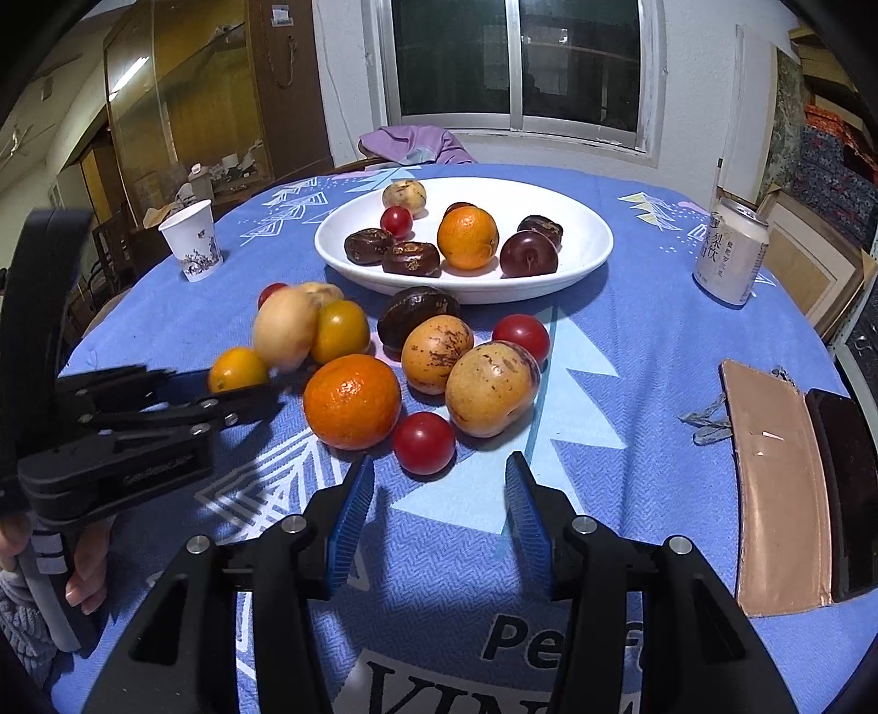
Is the speckled fruit near (492,385) more than 6 cm in width? Return a boolean.

False

I'd like to know the width of the little red tomato near (422,437).

~2.6 cm.

How far does the speckled fruit near (492,385) sit from the white oval plate near (586,244)?

~20.2 cm.

